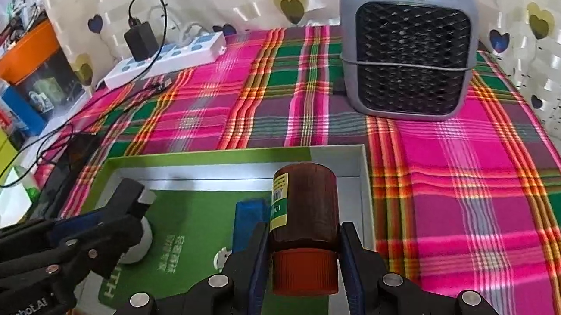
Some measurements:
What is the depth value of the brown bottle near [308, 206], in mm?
approx. 106 mm
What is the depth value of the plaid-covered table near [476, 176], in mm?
approx. 187 mm
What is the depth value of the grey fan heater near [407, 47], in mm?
approx. 178 mm
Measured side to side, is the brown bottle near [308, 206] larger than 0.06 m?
no
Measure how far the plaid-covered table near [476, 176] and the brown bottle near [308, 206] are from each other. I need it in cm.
approx. 16.5 cm
